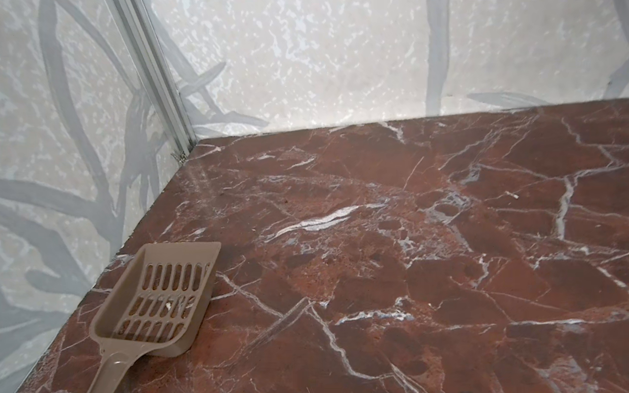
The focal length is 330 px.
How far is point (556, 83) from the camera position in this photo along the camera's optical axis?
448mm

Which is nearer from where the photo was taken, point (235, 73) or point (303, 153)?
point (303, 153)

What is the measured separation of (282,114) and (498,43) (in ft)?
0.96

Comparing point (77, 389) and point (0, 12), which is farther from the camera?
point (0, 12)

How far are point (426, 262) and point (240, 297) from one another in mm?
157

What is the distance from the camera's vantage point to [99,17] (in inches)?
16.39

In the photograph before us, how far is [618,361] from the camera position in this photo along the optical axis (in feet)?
0.65

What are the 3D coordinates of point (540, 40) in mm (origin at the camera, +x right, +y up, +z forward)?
(266, 170, 427)

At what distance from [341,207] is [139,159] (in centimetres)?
31.8

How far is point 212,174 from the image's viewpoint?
0.44 m

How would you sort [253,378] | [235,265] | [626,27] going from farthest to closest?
[626,27] > [235,265] > [253,378]

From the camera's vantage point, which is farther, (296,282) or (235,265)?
(235,265)

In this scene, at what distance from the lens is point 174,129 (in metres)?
0.53

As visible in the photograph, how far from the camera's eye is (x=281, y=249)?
308 millimetres

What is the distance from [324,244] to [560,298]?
0.575 ft

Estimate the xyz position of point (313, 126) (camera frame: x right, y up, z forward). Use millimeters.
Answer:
(-3, 99, 526)

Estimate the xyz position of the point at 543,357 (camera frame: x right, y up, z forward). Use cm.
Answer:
(13.9, -9.3, 20.5)

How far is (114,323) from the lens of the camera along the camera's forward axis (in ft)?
0.85

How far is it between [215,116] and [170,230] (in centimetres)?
23.8

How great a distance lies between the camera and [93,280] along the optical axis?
0.38 m

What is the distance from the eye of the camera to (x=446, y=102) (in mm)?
479

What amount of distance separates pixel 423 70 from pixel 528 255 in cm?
28.1

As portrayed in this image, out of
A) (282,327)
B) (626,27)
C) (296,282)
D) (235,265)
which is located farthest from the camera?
(626,27)
